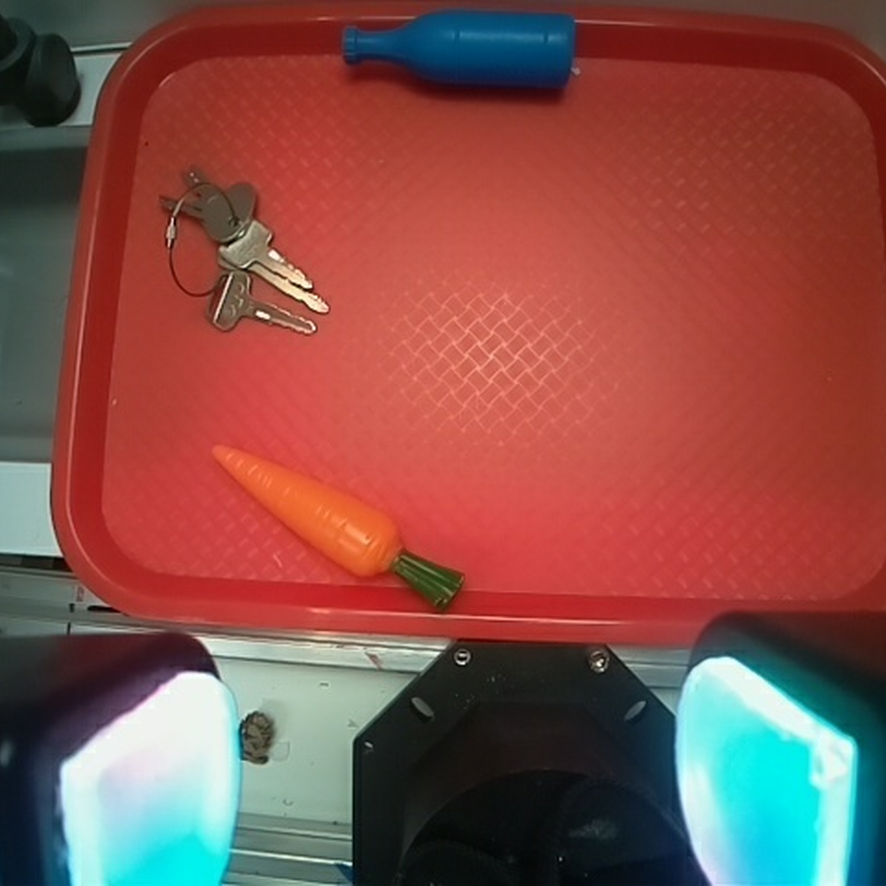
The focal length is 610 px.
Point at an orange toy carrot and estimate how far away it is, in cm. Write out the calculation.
Location: (318, 517)
Opposite edges: (220, 445), (450, 598)
Span in pixels = √((450 - 220)² + (598 - 445)²) = 276 px
True span ≈ 12.9 cm
Depth = focal length × true span / span in pixels = 610 × 12.9 / 276 = 28.5 cm
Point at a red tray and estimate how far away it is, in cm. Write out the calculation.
Location: (650, 333)
Opposite edges: (496, 637), (514, 95)
Span in pixels = √((514 - 496)² + (637 - 95)²) = 542 px
True span ≈ 26.6 cm
Depth = focal length × true span / span in pixels = 610 × 26.6 / 542 = 29.9 cm
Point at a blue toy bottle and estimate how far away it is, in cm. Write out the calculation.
Location: (462, 48)
Opposite edges: (342, 44), (574, 53)
Span in pixels = √((574 - 342)² + (53 - 44)²) = 232 px
True span ≈ 11.4 cm
Depth = focal length × true span / span in pixels = 610 × 11.4 / 232 = 30.0 cm
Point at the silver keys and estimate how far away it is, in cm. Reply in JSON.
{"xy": [237, 259], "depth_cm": 29.8}
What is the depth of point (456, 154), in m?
0.302
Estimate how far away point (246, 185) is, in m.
0.300
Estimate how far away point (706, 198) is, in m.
0.294
